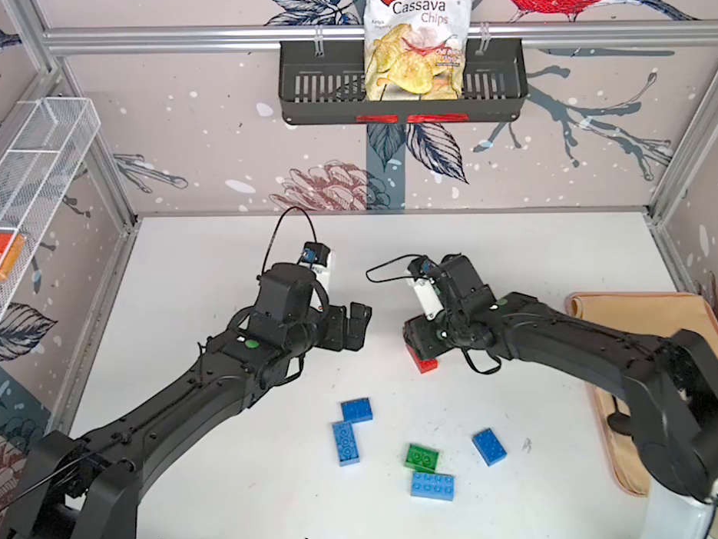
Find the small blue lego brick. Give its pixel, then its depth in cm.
(358, 410), 91.5 cm
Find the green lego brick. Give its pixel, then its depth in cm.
(422, 459), 87.5 cm
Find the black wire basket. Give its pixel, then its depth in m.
(315, 81), 0.963 m
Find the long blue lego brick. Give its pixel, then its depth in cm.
(347, 454), 88.0 cm
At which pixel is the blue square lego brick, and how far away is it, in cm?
(484, 442), 88.5 cm
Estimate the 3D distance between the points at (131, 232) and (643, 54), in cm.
110.3
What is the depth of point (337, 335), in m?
0.77
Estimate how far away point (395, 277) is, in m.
0.82
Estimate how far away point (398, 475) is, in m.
0.87
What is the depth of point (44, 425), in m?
0.97
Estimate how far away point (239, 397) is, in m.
0.59
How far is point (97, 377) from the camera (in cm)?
98.0
